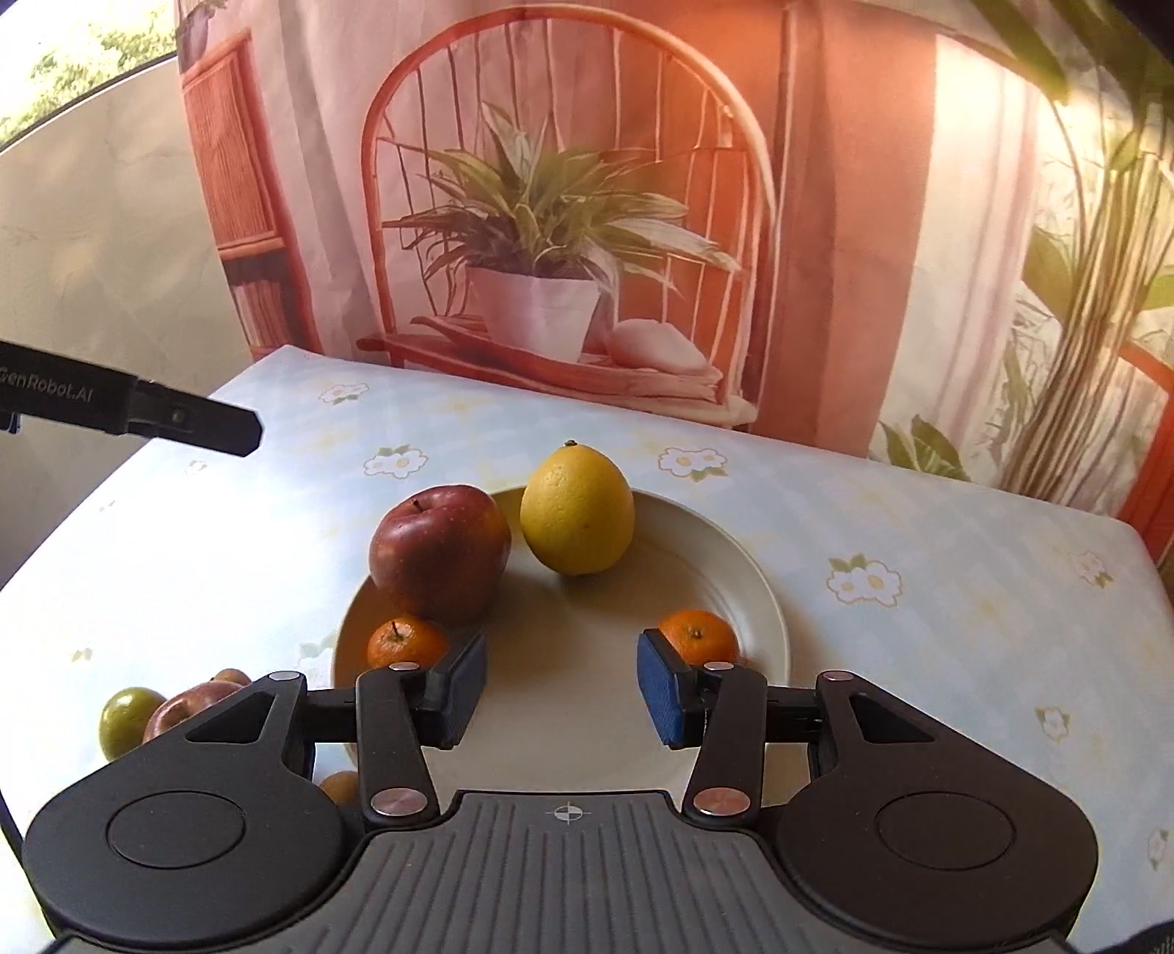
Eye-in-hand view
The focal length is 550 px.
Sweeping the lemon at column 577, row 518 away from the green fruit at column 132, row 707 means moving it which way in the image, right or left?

right

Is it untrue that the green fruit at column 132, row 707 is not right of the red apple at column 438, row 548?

no

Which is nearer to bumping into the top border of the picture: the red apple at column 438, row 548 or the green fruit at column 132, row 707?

the red apple

